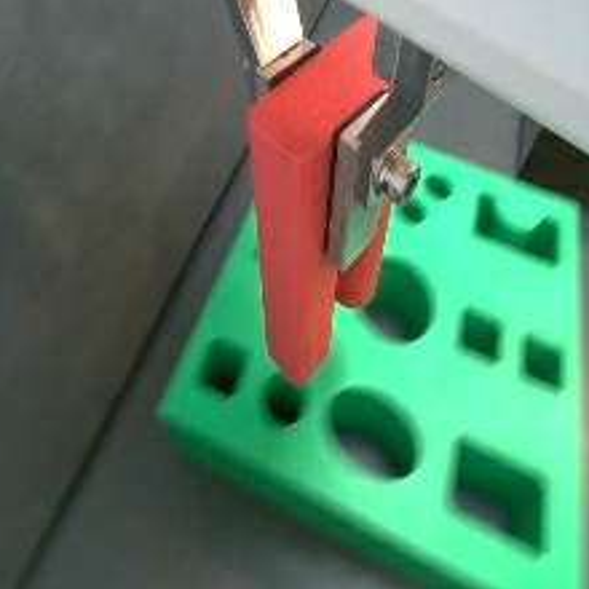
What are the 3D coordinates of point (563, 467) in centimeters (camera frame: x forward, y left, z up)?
(23.5, -15.1, -7.3)

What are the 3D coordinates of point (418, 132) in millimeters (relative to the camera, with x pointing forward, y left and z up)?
(428, -127, 124)

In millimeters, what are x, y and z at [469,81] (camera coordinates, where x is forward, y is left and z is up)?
(471, -197, 180)

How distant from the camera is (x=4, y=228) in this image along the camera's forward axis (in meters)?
0.242

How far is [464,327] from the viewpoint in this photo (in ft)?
0.953

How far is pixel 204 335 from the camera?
0.854 ft

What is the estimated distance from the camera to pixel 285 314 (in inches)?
6.39

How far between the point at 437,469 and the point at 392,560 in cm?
4.9

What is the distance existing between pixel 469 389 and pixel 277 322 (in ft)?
0.470

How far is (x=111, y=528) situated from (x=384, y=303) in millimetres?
221

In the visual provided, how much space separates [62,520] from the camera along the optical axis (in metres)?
0.257

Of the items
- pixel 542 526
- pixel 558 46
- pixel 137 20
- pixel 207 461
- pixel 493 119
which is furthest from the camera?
pixel 493 119

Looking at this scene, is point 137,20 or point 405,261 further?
point 137,20

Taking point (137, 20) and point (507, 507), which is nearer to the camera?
point (507, 507)

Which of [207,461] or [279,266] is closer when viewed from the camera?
[279,266]

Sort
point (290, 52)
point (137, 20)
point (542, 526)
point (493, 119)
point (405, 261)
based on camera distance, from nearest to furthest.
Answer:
point (290, 52) < point (542, 526) < point (405, 261) < point (137, 20) < point (493, 119)

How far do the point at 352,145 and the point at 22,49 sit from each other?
251mm

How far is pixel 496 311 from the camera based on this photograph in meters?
0.278

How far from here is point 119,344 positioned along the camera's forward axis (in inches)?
11.38

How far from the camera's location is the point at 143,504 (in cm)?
26.3

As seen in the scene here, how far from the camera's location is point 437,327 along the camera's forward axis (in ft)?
0.888

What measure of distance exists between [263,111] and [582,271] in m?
0.352
